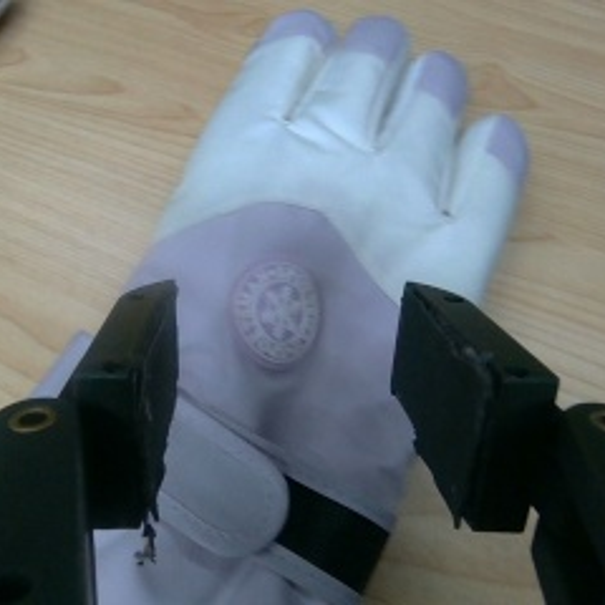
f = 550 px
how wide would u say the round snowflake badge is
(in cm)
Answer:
approx. 2.2 cm
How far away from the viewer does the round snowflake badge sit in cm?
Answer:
approx. 13.8 cm
